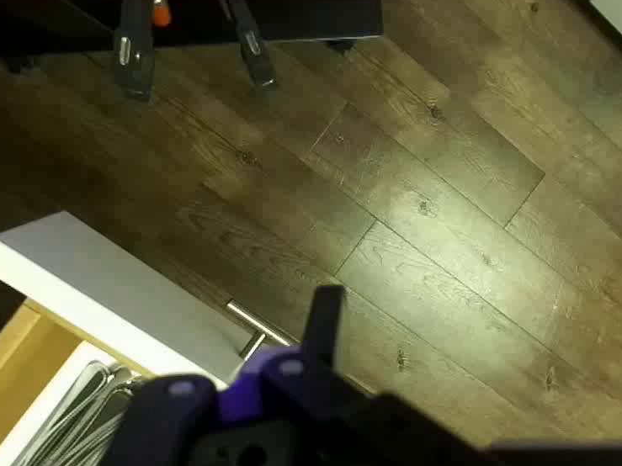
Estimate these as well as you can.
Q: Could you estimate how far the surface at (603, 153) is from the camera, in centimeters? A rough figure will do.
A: about 130 cm
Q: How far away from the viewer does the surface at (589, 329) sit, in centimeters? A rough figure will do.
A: about 136 cm
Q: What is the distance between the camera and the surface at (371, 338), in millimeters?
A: about 1325 mm
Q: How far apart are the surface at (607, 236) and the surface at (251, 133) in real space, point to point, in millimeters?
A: about 817 mm
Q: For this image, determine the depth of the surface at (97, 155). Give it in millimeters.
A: about 1240 mm
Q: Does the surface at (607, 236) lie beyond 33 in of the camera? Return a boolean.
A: true
